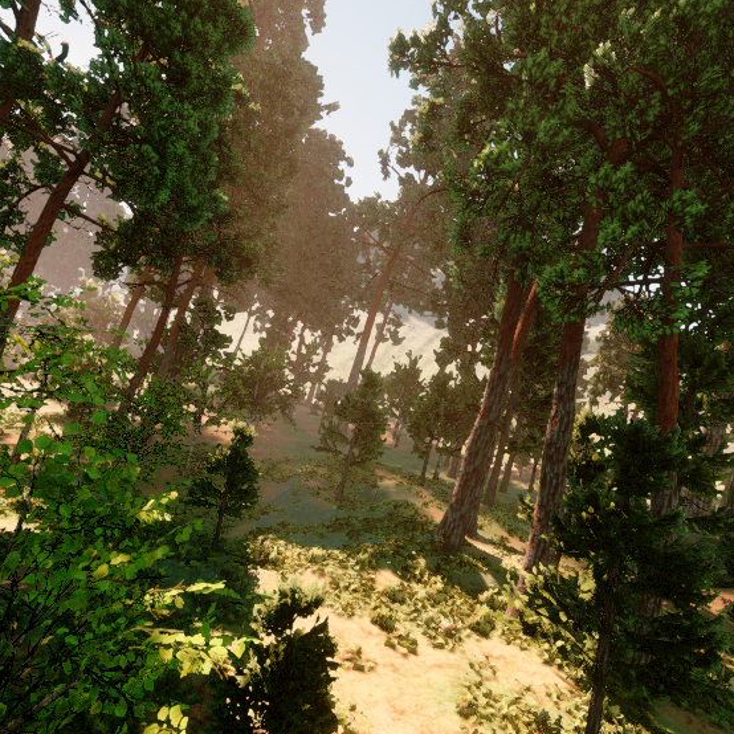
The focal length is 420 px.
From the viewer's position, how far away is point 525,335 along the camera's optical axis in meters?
19.6

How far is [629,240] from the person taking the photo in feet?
29.9

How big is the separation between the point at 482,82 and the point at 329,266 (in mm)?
34063

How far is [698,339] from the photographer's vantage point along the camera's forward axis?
610 inches

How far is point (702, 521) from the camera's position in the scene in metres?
15.8

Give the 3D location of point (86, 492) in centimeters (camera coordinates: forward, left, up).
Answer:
(337, 222, -100)

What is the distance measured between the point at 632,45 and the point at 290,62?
2920 centimetres

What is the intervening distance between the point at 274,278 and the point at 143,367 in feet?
43.2

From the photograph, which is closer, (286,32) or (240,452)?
(240,452)

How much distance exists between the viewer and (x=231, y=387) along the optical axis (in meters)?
29.4

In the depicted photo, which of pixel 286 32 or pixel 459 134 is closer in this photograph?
pixel 459 134

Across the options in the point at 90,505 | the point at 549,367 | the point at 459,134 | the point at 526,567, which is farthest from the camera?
the point at 549,367

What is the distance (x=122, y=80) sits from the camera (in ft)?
44.1

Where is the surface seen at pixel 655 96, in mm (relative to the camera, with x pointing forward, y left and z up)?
(10247, -6942, 6504)

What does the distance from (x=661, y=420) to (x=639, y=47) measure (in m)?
8.92

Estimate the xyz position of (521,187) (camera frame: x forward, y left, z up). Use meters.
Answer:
(13.56, -4.92, 5.69)

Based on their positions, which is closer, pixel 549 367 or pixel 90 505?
pixel 90 505

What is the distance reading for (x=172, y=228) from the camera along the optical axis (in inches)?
899

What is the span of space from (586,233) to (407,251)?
52.2 m

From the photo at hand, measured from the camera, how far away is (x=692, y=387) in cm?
1631

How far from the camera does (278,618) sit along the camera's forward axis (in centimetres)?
504

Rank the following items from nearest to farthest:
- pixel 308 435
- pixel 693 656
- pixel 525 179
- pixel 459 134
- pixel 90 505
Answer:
pixel 90 505 → pixel 693 656 → pixel 525 179 → pixel 459 134 → pixel 308 435

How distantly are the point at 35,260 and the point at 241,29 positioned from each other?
11.4 m
